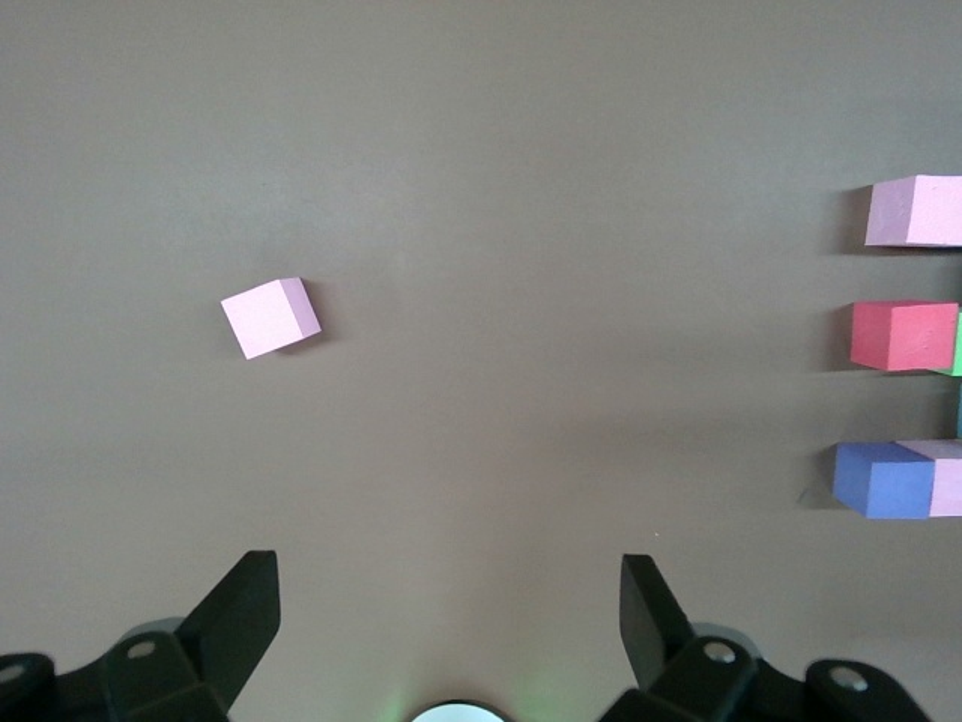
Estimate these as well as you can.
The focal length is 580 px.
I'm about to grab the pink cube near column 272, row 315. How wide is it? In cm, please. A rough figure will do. The pink cube near column 272, row 315: about 8 cm.
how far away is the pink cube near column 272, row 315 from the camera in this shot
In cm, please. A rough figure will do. Roughly 54 cm from the viewpoint.
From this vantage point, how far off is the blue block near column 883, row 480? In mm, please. It's roughly 560 mm from the lens.
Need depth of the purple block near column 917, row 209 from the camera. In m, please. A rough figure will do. The purple block near column 917, row 209 sits about 0.51 m away.
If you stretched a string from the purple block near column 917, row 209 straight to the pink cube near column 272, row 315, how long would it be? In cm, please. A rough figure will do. Straight line: 59 cm.
